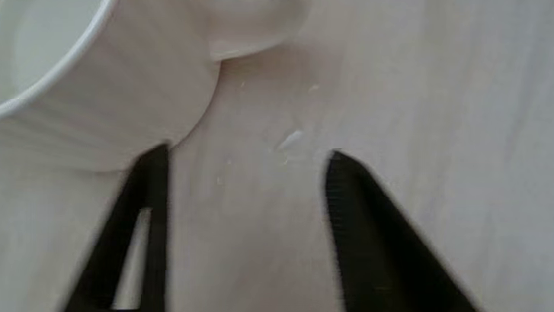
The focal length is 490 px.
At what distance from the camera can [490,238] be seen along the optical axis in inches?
6.84

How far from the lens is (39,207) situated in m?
0.195

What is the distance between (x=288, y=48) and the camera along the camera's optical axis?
0.192 meters

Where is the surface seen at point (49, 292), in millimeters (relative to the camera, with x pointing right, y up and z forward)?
(-94, -56, 190)

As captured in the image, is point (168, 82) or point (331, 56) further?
point (331, 56)

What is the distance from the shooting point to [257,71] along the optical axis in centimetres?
19.3

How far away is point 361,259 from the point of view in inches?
3.61

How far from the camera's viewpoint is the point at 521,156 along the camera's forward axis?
177mm

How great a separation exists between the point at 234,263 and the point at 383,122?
0.075 m

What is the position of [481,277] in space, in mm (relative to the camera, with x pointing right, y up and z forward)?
(68, -41, 172)

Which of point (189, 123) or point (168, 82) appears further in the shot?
point (189, 123)

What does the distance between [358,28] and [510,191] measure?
7.8 cm

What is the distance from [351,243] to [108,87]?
0.071 meters

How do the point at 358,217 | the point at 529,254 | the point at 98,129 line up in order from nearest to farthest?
the point at 358,217 → the point at 98,129 → the point at 529,254

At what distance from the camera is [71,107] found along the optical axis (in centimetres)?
11.6

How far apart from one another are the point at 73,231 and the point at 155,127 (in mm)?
65

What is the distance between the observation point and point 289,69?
0.191 meters

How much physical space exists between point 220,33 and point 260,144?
4.3cm

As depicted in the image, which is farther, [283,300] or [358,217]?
[283,300]

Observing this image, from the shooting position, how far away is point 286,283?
0.590ft

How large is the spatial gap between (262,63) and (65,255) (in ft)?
0.364

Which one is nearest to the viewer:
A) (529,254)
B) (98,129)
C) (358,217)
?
(358,217)

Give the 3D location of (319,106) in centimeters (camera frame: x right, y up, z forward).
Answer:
(1.5, 1.8, 18.7)
